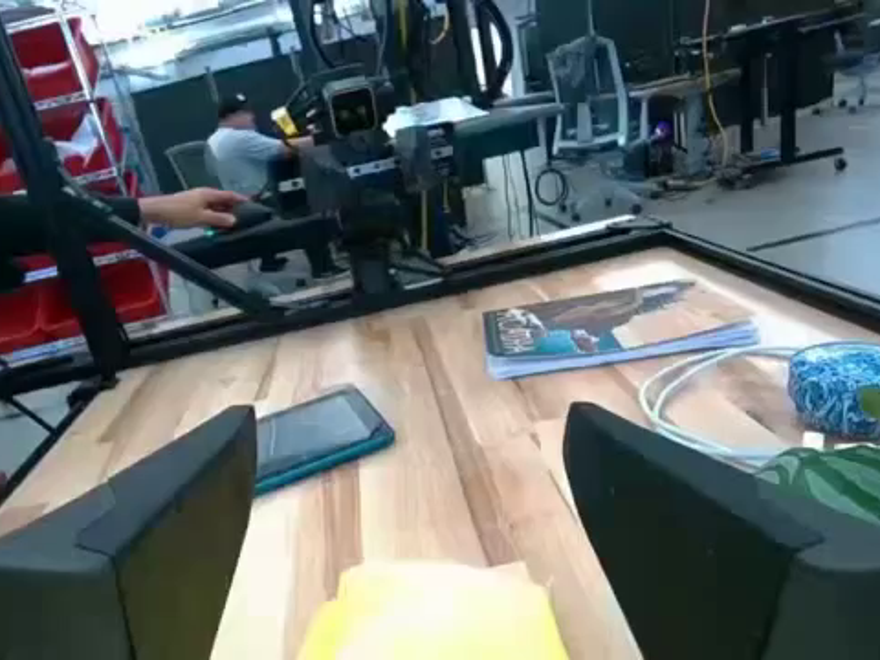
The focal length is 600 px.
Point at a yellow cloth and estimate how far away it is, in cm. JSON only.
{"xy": [420, 611], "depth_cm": 29.3}
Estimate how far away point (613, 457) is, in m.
0.089
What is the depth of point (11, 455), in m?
0.598
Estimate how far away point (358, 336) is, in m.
0.652
